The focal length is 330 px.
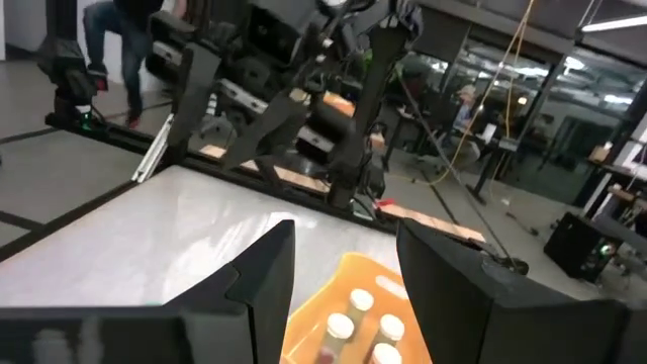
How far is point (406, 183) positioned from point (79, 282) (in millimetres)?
3801

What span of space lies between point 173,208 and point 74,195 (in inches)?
69.69

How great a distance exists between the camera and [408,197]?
11.520 ft

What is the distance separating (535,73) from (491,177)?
54.77 inches

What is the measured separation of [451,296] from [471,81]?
15.019 feet

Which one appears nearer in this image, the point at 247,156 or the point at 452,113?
the point at 247,156

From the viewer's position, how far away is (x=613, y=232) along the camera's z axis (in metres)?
2.80

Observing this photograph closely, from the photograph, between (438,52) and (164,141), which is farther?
(438,52)

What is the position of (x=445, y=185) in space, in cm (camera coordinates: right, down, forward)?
(158.7, 7.2, 425.1)

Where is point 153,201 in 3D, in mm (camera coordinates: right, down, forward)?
(-282, 36, 546)

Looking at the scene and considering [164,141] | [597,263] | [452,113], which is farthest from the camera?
[452,113]

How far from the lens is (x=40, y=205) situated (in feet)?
5.76

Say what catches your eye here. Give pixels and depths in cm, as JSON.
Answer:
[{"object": "orange tub", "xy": [349, 273], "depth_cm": 42.2}]

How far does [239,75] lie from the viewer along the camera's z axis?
0.27 meters

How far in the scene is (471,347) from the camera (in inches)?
2.59

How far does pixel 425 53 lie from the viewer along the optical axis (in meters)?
4.03

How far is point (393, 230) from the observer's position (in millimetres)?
695

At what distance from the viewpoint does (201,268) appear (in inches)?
17.07
